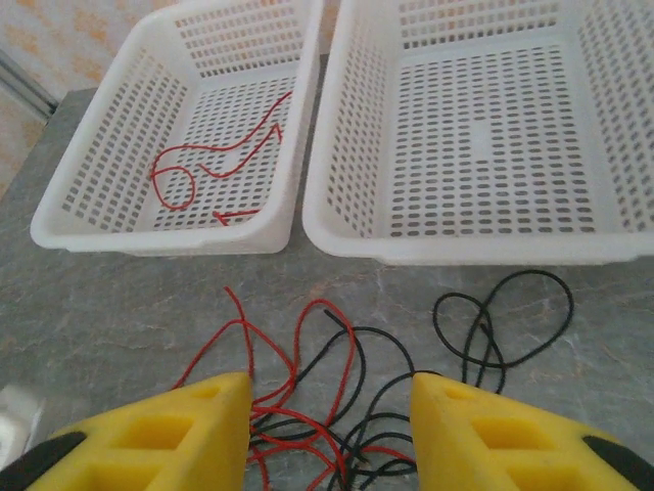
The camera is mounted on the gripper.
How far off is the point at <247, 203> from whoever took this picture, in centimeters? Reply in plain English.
The range from the camera to the point at <247, 203> is 44.6 cm.
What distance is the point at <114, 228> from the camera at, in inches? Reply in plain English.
The point at <114, 228> lies at roughly 17.5 in from the camera.
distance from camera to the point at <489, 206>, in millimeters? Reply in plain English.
The camera is separated from the point at <489, 206> by 361 mm.
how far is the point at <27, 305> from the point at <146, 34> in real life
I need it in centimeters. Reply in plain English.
Measured in 3D, the distance from the point at <146, 34> to the point at <27, 305> is 37.1 cm.
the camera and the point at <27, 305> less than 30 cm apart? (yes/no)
No.
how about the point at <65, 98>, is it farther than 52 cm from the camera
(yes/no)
Yes.
